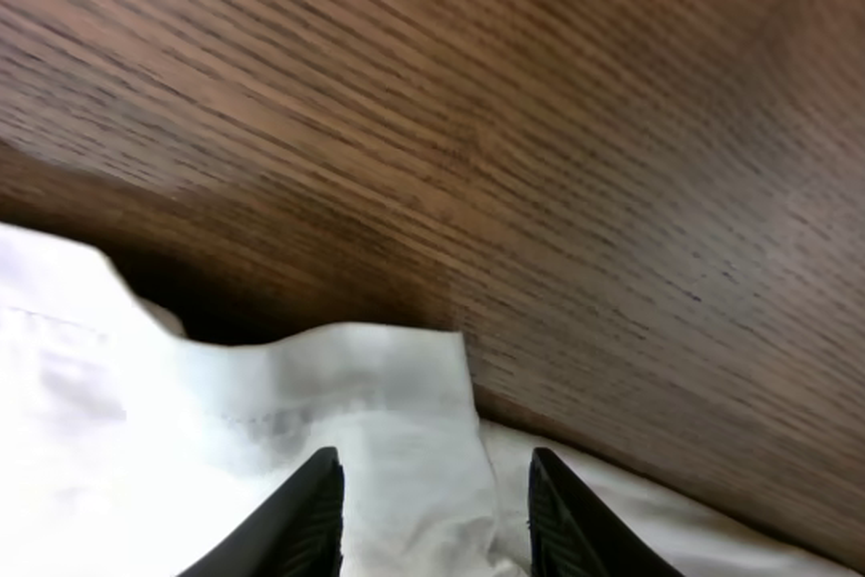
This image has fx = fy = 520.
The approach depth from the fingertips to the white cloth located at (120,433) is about 0.026 metres.
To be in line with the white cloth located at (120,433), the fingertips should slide 0.077 metres to the left.
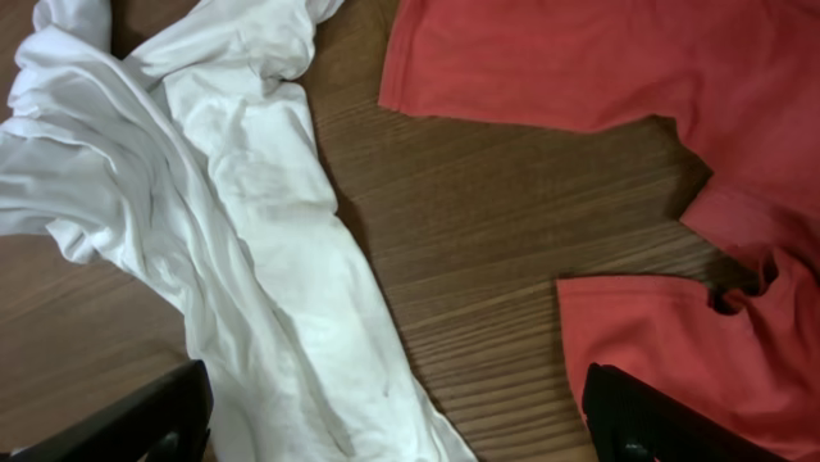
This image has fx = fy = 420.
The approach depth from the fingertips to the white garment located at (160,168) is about 0.232 metres.
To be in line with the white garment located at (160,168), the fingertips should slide 0.189 metres to the left.
